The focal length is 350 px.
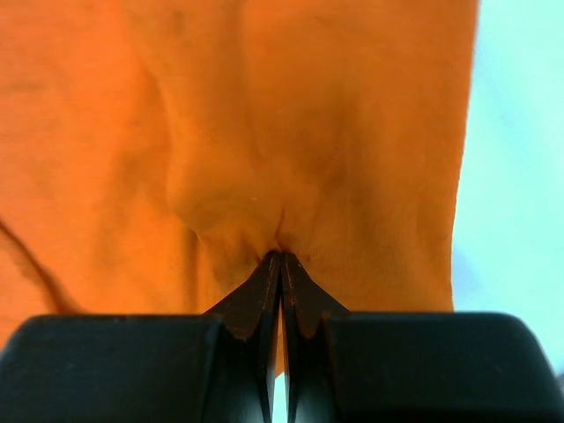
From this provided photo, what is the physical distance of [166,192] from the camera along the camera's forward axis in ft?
0.43

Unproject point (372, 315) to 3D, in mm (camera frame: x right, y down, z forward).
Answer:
(9, 10, 33)

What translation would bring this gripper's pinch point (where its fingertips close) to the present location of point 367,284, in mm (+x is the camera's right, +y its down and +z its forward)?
(38, 11, 1)

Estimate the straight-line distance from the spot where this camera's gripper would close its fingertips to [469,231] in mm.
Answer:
85

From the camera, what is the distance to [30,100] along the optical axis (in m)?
0.11

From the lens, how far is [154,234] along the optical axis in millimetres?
140

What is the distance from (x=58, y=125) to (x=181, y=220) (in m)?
0.05

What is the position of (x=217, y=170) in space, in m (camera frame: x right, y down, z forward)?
(-0.022, -0.014, 0.124)

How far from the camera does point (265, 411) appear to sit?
0.07 m

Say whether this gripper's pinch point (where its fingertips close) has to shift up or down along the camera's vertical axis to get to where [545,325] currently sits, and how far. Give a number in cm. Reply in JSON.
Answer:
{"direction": "down", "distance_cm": 4.4}

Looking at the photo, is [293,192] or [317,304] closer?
[317,304]

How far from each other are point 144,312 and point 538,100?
17.9 centimetres

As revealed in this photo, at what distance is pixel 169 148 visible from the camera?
12.5cm

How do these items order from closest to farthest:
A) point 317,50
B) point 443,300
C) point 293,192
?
point 317,50 → point 293,192 → point 443,300

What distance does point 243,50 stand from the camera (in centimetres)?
10.9

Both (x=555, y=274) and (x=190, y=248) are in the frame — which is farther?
(x=555, y=274)

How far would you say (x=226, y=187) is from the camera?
0.415 feet

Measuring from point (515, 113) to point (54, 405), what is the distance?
152 mm

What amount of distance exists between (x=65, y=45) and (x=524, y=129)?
0.16 m

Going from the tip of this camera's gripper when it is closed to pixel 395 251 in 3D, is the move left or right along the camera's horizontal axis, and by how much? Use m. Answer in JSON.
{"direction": "right", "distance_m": 0.048}

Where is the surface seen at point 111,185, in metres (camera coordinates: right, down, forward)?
(-0.063, -0.009, 0.130)

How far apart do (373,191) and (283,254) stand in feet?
0.14

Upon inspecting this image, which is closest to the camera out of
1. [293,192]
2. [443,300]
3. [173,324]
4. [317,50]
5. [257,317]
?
[173,324]

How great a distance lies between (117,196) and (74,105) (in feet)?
0.11

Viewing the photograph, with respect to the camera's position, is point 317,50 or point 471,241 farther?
point 471,241

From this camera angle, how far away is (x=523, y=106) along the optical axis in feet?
0.41

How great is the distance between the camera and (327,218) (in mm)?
139
